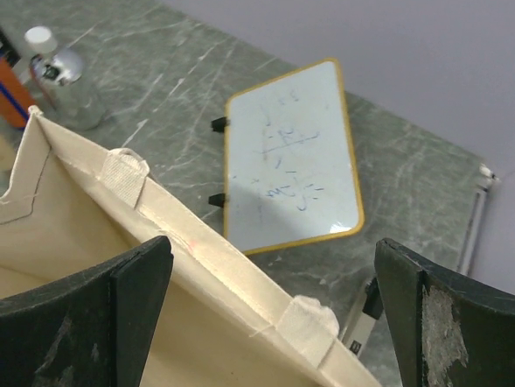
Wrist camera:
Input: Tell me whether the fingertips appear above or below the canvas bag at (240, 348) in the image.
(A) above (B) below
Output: (A) above
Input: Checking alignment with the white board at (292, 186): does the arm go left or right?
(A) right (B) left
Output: (A) right
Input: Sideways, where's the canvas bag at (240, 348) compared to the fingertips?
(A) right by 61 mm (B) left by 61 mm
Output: (B) left by 61 mm
